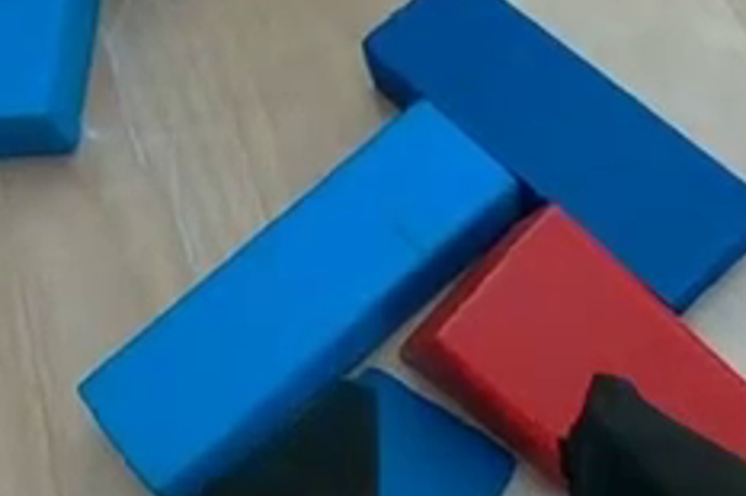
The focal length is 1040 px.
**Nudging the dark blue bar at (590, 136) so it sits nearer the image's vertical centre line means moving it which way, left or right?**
left

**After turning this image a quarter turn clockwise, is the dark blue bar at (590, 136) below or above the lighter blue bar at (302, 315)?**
below

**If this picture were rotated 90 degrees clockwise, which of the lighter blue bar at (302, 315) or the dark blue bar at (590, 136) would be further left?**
the lighter blue bar

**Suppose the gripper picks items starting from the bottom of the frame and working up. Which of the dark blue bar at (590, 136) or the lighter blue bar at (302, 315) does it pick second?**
the dark blue bar

